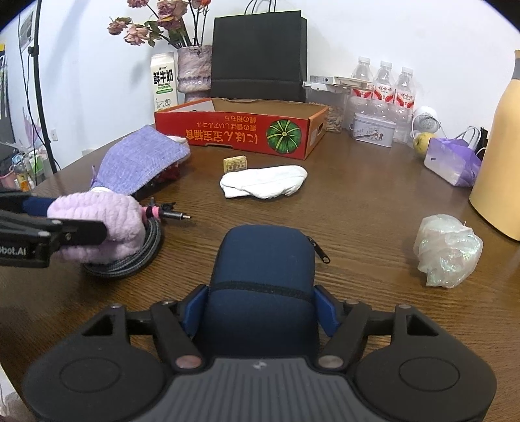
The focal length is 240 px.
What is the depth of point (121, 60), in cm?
68.8
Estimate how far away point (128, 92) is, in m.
0.776
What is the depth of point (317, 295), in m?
0.126
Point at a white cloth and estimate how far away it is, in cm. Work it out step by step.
Position in the image: (264, 183)
Endpoints: (221, 187), (304, 179)
Span in pixels = sqrt((304 - 221)**2 + (187 - 179)**2) = 83 px
Real span ~ 10.0 cm
Distance from the camera = focal length * real span / span in pixels = 240 * 10.0 / 83 = 28.9 cm
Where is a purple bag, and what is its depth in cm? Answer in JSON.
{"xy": [450, 158], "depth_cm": 34.5}
